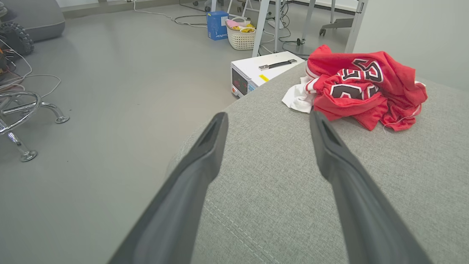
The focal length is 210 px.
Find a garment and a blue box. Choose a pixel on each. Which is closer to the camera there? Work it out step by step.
Garment: at (361, 86), depth ≈ 26.8 cm
Blue box: at (216, 17), depth ≈ 152.7 cm
Comparison: 26.8 < 152.7
Closer to the camera: garment
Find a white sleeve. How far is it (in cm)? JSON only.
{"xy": [297, 99], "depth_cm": 32.4}
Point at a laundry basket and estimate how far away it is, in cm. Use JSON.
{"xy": [240, 40], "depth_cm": 141.6}
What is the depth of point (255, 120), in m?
0.319
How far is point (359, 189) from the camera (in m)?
0.063
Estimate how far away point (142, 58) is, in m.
1.337
